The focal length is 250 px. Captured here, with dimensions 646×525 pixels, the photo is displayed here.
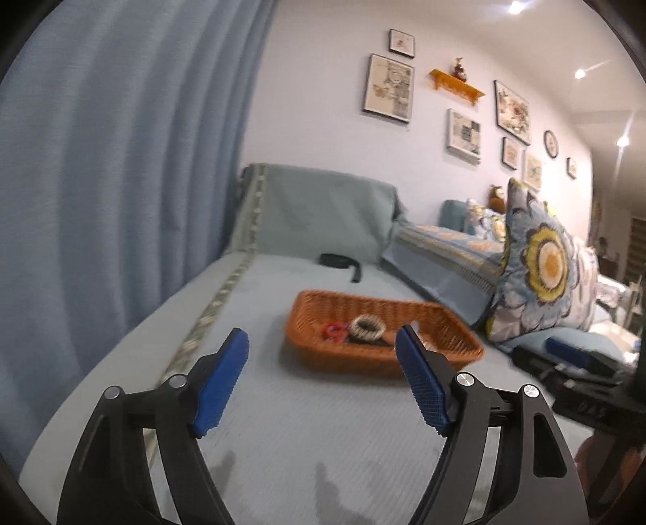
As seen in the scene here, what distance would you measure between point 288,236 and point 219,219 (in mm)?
343

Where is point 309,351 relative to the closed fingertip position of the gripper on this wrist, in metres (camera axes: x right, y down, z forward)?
(-0.016, 0.066, 0.155)

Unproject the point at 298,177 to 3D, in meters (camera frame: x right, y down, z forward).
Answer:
(-0.119, -0.436, 1.152)

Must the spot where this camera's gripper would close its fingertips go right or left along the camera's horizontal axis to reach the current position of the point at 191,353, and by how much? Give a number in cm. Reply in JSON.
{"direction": "left", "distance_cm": 19.1}

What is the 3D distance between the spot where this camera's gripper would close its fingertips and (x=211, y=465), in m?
0.174

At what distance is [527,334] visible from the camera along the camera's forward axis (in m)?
0.402

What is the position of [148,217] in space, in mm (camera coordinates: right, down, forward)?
(-407, -115, 468)

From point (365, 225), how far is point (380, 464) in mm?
1102

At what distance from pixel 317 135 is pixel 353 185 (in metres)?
0.378

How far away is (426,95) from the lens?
1.227m

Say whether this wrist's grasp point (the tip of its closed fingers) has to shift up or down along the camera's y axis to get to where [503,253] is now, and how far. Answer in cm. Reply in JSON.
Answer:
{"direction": "up", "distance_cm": 6.7}

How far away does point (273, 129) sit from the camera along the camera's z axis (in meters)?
1.201

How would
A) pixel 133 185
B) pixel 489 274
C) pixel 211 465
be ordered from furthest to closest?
pixel 489 274 > pixel 133 185 > pixel 211 465

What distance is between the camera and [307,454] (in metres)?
0.187

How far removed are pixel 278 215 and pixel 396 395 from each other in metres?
0.994

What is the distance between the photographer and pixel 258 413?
9.11 inches

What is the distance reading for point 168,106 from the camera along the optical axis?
41.4 centimetres

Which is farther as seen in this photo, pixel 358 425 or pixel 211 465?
pixel 358 425

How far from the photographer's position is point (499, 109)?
49.76 inches

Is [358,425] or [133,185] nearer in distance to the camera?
[358,425]

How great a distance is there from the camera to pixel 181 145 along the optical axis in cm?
54.8

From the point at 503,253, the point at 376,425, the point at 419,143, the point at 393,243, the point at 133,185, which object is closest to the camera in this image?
the point at 376,425

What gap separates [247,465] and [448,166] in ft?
5.601

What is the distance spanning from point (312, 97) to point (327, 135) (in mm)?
255

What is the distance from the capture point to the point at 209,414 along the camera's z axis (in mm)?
68

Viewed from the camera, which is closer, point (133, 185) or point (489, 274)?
point (133, 185)

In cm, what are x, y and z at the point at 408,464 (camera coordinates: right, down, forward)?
(8.4, 19.3, 17.5)
